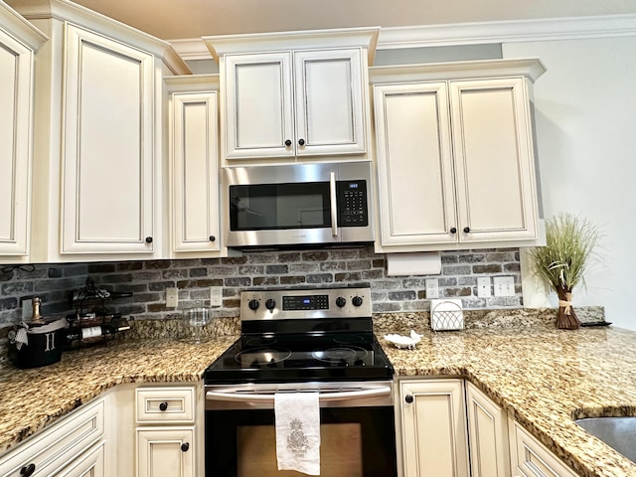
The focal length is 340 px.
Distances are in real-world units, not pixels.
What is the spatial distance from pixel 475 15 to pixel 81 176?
2284mm

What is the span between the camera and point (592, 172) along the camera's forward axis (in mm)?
2047

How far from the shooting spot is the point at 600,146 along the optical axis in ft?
6.74

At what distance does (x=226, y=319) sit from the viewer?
2039mm

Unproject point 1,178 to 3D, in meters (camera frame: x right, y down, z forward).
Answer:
(-1.17, -0.22, 1.26)

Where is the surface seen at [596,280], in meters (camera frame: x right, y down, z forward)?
(1.65, 0.25, 2.02)

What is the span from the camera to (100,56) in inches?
61.9

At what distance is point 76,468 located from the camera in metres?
1.17

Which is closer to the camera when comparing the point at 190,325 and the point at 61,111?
the point at 61,111

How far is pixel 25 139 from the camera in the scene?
4.48 ft

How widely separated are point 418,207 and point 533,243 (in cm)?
62

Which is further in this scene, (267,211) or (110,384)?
(267,211)

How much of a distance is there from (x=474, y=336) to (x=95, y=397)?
5.81 ft

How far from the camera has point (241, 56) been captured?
1.78 m

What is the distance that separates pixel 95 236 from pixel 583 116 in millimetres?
2775

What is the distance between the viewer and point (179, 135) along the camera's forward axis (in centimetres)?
181

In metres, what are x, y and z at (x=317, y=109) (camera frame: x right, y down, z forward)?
(0.00, -0.67, 1.76)

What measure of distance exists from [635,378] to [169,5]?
266 centimetres

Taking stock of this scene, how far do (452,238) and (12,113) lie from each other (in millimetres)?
1991

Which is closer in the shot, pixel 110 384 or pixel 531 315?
pixel 110 384

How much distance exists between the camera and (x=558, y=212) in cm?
205
